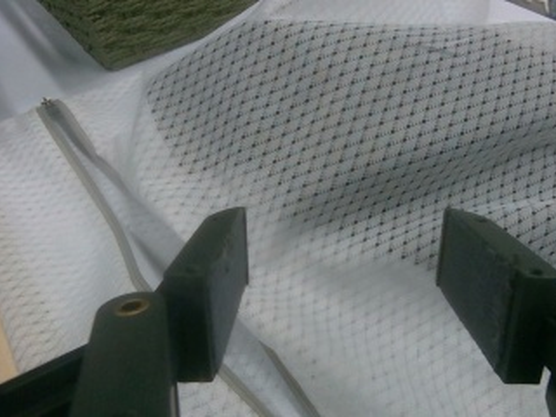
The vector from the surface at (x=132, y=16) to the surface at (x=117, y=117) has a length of 3.7 in.
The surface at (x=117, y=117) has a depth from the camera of 11.2 in.
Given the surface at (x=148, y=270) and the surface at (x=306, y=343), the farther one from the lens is the surface at (x=148, y=270).
